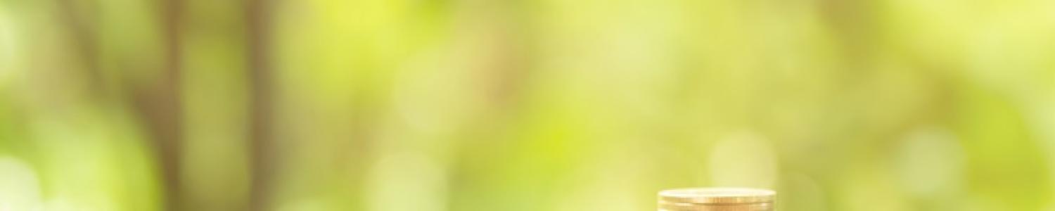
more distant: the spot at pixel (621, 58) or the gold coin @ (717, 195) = spot at pixel (621, 58)
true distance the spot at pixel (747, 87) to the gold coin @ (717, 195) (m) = 0.056
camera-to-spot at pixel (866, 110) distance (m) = 0.420
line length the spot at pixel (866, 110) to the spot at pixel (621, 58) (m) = 0.061
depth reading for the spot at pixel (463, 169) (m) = 0.445
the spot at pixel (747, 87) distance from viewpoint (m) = 0.427
